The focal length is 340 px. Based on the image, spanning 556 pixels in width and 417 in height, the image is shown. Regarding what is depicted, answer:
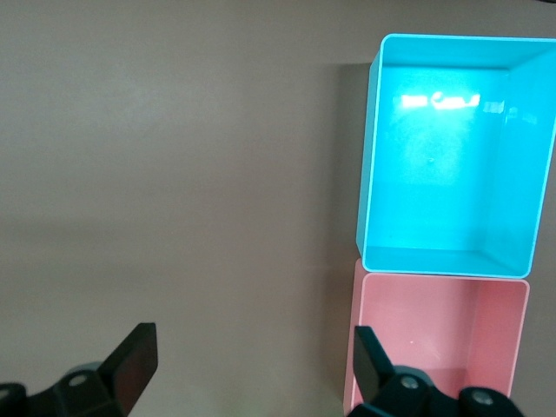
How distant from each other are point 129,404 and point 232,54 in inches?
20.10

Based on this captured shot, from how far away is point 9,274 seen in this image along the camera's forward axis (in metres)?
0.597

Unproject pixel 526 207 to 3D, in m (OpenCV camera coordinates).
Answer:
(0.352, -0.004, 0.476)

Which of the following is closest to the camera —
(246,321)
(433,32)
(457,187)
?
(433,32)

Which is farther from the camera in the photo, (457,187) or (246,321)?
(246,321)

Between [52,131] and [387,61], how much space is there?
0.551 meters

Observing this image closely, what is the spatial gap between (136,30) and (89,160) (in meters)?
0.222

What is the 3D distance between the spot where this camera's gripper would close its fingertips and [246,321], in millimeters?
464

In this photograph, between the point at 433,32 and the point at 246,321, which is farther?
the point at 246,321

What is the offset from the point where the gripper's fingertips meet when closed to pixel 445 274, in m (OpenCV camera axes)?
(0.246, 0.032, 0.312)

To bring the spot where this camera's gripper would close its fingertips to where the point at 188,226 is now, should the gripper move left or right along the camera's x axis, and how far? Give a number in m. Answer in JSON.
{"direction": "left", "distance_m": 0.146}

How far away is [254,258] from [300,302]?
114 millimetres

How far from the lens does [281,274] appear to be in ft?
1.919

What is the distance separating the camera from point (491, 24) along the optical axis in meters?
0.506

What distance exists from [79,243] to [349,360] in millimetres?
517

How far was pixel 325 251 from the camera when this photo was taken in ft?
1.887

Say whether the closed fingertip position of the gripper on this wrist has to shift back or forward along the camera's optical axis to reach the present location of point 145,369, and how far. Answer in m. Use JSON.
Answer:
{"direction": "back", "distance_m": 0.026}

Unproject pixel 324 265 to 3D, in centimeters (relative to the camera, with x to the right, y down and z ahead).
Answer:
(7.6, 9.6, 57.9)

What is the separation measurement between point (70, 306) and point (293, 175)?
46.7cm

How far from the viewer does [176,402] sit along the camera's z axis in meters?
0.636

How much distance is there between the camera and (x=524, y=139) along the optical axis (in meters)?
0.486

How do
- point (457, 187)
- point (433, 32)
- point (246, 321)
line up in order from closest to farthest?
point (433, 32), point (457, 187), point (246, 321)

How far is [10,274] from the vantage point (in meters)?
0.597

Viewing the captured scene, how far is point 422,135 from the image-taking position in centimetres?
54.0

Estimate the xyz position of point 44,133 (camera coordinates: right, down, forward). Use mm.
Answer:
(-391, -127, 552)

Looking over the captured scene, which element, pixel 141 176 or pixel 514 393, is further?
pixel 514 393

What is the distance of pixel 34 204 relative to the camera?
57.4cm
